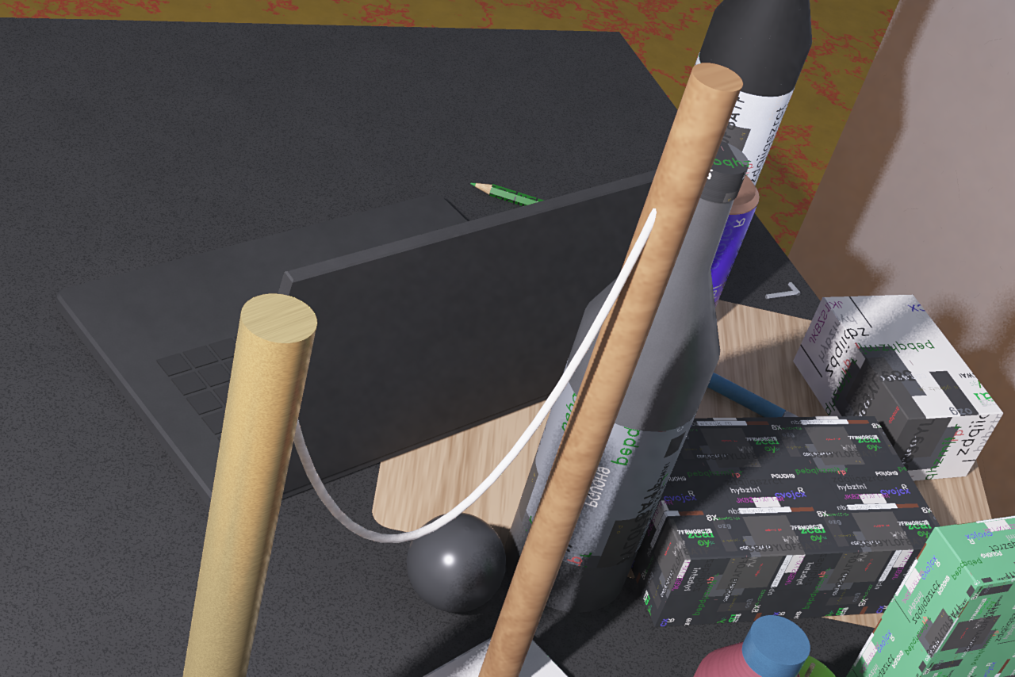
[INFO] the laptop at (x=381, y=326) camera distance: 84 centimeters
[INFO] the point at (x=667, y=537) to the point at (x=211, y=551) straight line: 39 centimeters
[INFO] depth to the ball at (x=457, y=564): 85 centimeters
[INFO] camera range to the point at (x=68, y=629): 82 centimeters
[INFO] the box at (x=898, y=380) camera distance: 105 centimeters
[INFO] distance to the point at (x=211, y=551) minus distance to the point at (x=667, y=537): -34 centimeters
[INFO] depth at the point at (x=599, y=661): 89 centimeters
